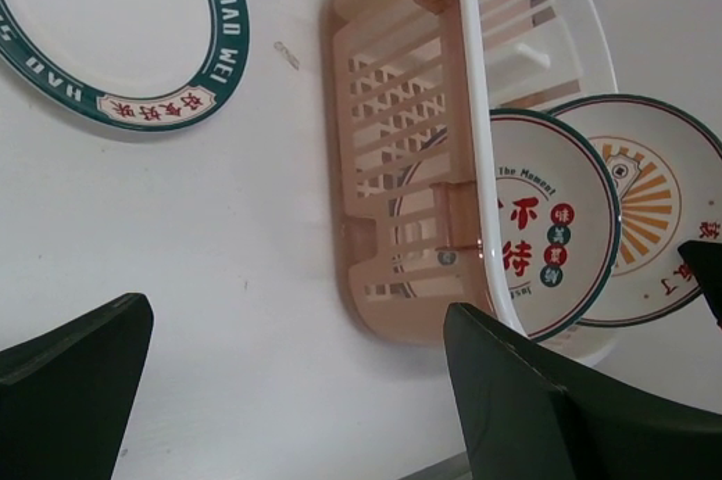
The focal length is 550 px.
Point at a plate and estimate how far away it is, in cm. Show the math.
Location: (672, 169)
Edges: (639, 97), (670, 312)
Apparent size = sqrt((670 - 639)**2 + (312 - 97)**2) = 217 px
Actual size ~ 18.0 cm
Depth = focal length * actual size / apparent size = 550 * 18.0 / 217 = 45.6 cm
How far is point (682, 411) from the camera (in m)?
0.075
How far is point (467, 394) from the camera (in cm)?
12.8
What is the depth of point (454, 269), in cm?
37.0
